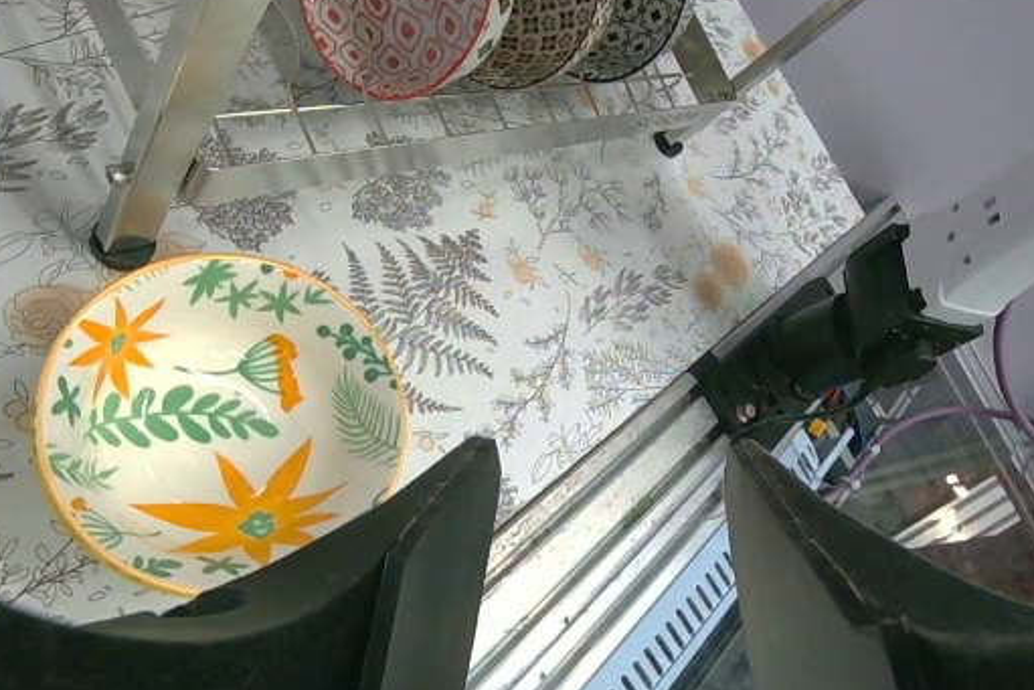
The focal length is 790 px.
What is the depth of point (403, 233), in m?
0.422
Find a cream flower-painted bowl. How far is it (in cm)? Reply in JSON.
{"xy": [221, 417], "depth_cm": 31.2}
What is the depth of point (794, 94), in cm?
81.9
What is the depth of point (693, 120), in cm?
52.9
